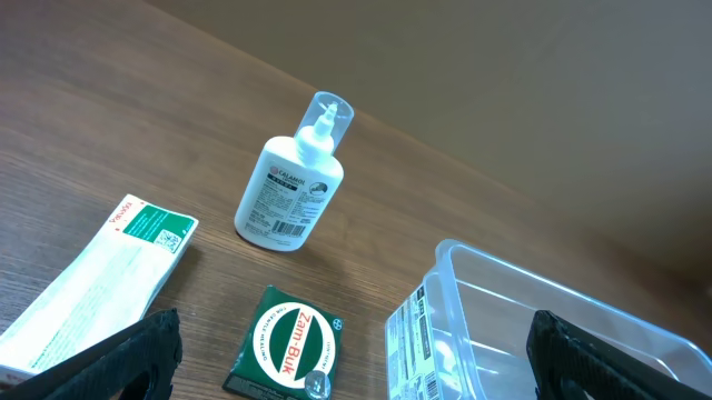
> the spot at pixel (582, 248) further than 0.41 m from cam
yes
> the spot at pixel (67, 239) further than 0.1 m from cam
yes
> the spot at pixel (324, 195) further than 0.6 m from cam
no
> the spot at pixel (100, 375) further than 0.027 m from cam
yes
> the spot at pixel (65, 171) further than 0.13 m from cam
yes
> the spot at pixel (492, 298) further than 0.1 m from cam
yes
